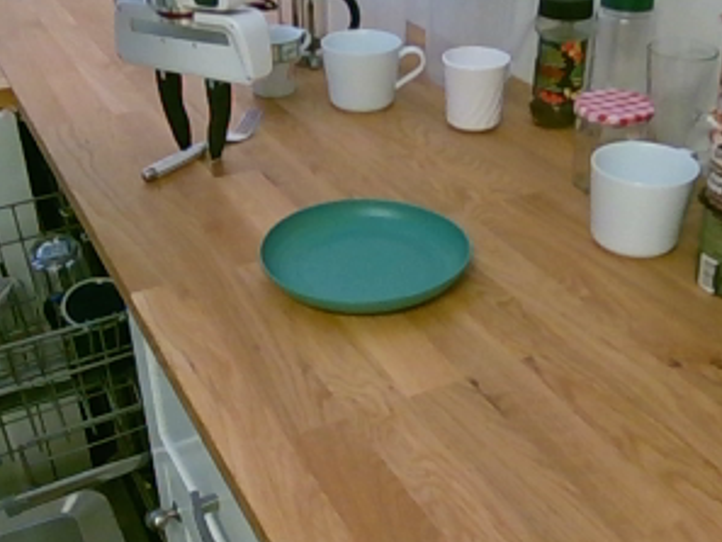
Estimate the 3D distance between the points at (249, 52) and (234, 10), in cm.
4.4
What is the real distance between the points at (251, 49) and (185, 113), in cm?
16.0
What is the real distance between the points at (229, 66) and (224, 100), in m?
0.05
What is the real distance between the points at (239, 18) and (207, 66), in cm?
7.5
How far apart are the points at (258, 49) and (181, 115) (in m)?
0.16
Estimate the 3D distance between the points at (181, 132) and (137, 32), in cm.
12.0
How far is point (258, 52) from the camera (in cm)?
98.5
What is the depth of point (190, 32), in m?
1.01
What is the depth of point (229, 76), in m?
1.00
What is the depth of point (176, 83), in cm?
107.2
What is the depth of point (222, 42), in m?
0.99
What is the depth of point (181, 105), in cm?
108.7
